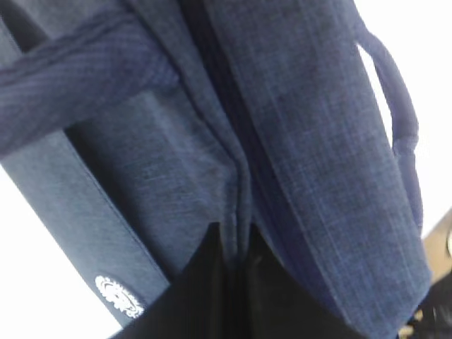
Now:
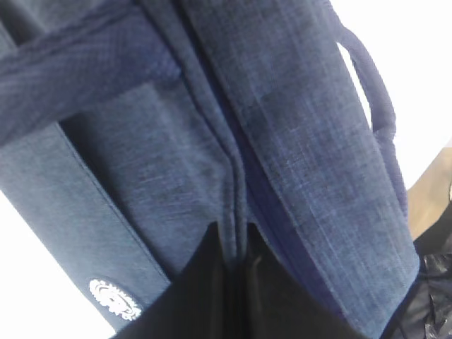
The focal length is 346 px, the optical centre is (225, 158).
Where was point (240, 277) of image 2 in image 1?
on the gripper
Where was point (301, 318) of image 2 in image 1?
on the gripper
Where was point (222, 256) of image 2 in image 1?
on the gripper
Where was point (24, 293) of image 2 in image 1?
[45, 299]
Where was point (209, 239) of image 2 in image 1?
on the gripper
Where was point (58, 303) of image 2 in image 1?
[77, 312]
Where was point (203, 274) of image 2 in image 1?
on the gripper
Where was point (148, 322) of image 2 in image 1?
on the gripper
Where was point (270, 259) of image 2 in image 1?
on the gripper
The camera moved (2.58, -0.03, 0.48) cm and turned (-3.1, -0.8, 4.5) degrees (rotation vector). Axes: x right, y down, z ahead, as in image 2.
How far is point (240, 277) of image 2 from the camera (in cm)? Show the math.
Match in image 1: it moves with the camera, so can't triangulate
Estimated depth ≈ 8.9 cm
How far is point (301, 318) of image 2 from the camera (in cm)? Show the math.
Match in image 1: it moves with the camera, so can't triangulate
Estimated depth ≈ 6.7 cm
